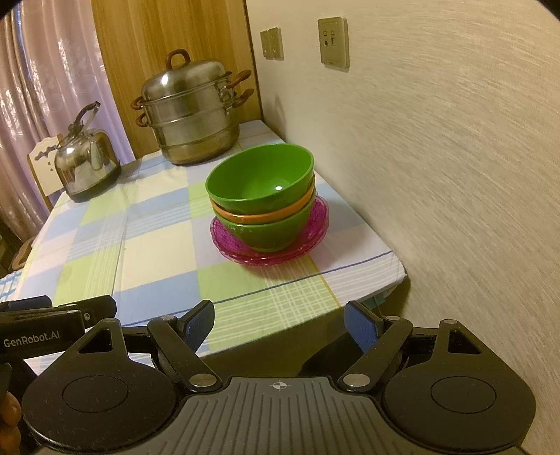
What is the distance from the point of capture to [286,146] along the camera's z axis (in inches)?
14.68

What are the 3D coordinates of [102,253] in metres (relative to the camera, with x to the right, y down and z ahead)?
(-0.387, 0.026, 0.474)

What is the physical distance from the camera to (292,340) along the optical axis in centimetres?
32.3

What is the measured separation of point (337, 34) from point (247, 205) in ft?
0.963

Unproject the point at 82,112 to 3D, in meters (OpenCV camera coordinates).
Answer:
(-0.682, -0.446, 0.621)

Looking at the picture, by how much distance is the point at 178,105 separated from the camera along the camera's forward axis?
0.563 meters

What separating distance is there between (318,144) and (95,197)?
69.2 cm

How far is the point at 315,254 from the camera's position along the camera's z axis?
394 mm

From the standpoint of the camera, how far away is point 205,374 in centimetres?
5.9

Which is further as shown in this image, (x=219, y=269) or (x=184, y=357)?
(x=219, y=269)

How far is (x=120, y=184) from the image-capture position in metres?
0.706

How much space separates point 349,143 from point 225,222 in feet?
0.814

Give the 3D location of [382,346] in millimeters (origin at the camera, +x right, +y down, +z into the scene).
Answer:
(32, 33, 73)

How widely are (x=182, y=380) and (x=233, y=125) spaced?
742 mm

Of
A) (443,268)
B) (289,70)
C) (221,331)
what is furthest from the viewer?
(289,70)

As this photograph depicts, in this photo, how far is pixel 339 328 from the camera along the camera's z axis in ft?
1.116

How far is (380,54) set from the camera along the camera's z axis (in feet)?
0.797

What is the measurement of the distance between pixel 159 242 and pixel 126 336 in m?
0.437

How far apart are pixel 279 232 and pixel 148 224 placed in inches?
13.63

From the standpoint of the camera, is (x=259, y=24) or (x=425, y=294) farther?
(x=259, y=24)

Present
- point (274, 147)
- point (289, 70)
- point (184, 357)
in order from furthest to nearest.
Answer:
point (289, 70) > point (274, 147) > point (184, 357)

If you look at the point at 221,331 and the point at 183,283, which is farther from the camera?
the point at 183,283

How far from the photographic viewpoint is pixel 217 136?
65.7cm
